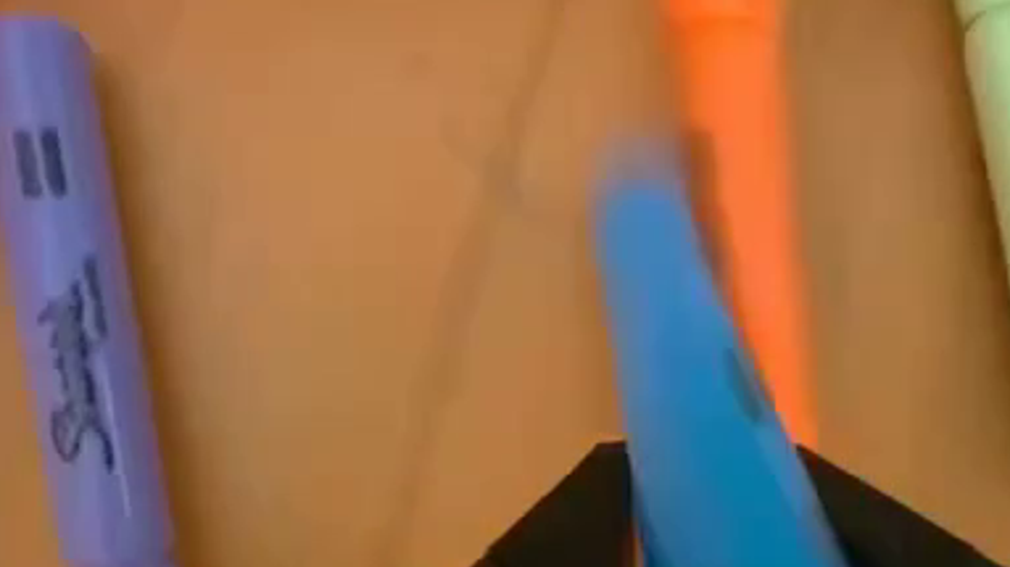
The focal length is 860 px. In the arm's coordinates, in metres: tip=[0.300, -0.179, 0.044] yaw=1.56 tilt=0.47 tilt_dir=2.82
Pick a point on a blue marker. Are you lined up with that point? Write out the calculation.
Blue marker: at (739, 555)
Spot straight below the gripper: (692, 473)
Gap right in the picture ≈ -0.004 m
Gap up in the picture ≈ -0.004 m
Picture right, in the arm's axes = (cos(yaw), sin(yaw)) = (cos(1.56), sin(1.56)) = (0.011, 1.000)
Picture up, in the arm's axes = (-sin(yaw), cos(yaw)) = (-1.000, 0.011)
Move = gap right × picture right + gap up × picture up = -0.004 × (0.011, 1.000) + (-0.004) × (-1.000, 0.011) = (0.004, -0.004) m
Target = tip + move = (0.300, -0.179) + (0.004, -0.004) = (0.304, -0.183) m
Distance to move = √(0.004² + (-0.004)²) = 0.006 m
Lined up (within 0.02 m)? 0.006 < 0.02, so yes
